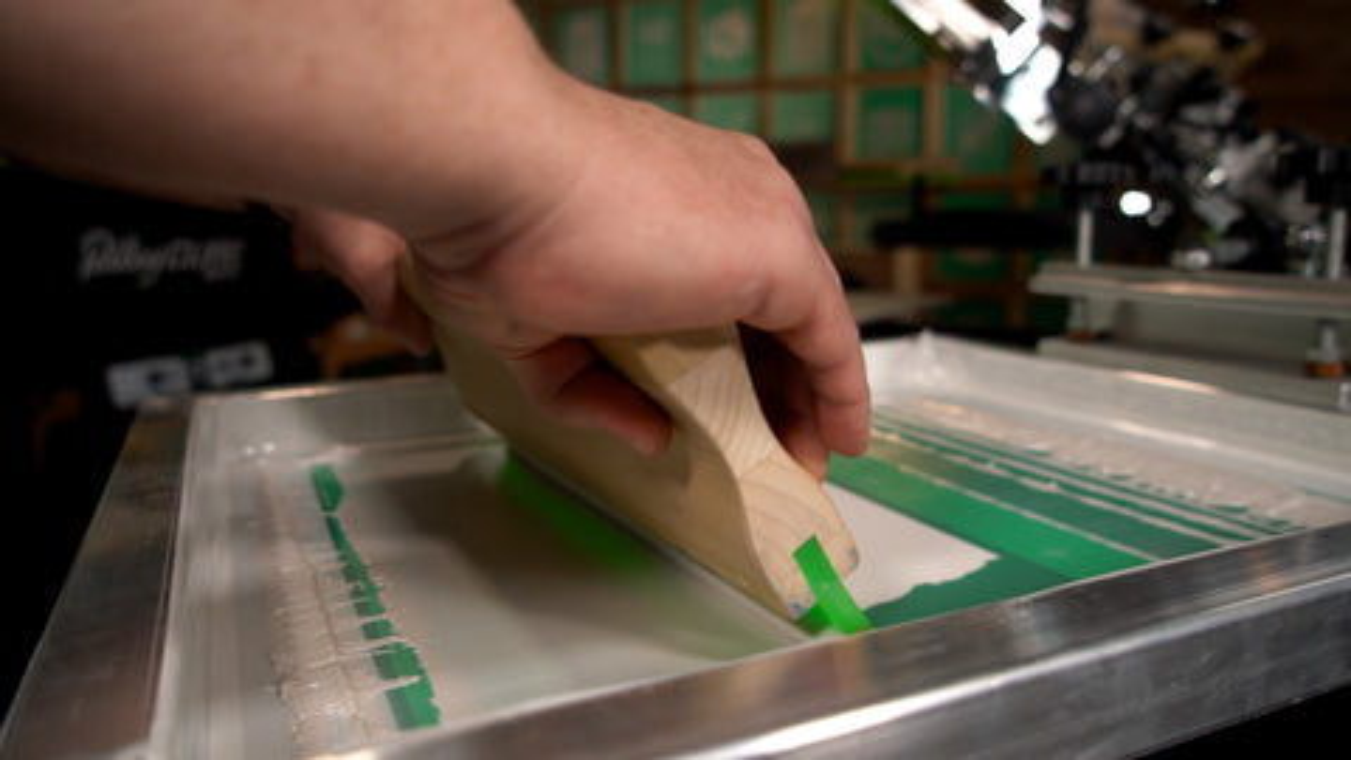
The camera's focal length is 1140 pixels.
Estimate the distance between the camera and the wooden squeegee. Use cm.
44.9 cm
